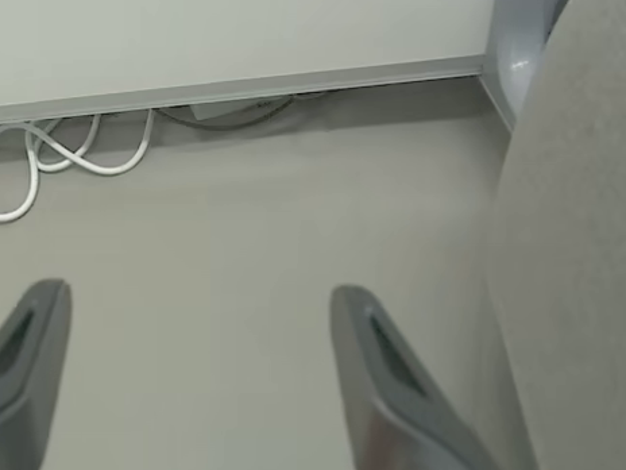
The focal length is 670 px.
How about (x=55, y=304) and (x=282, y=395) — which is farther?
(x=282, y=395)

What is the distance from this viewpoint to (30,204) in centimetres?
61.4

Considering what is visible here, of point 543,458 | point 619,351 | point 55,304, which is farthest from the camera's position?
point 543,458

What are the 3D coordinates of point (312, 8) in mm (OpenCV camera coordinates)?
(-3, -192, 576)

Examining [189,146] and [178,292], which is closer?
[178,292]

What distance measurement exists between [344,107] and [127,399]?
39.4 cm

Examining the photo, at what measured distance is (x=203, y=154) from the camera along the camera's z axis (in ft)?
2.18

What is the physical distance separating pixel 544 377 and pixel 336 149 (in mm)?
406

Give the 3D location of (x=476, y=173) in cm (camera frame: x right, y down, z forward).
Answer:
(14.6, -5.5, 63.5)

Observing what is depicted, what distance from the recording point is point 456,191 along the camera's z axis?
2.035ft

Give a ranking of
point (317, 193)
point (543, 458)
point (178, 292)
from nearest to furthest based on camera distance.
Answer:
1. point (543, 458)
2. point (178, 292)
3. point (317, 193)

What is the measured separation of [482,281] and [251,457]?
0.758ft

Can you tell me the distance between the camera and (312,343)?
500 millimetres

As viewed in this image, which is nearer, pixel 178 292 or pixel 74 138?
pixel 178 292

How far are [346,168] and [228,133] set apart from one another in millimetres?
133

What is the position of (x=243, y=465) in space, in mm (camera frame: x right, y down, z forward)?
(-47, 153, 430)

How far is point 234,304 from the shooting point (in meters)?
0.53

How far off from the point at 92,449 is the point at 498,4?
0.48 meters

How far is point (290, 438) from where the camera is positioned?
0.44 metres

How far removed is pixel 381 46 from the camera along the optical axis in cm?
61.1

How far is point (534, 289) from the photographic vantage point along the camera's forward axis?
12.02 inches

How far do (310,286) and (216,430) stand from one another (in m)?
0.15

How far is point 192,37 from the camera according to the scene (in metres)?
0.58
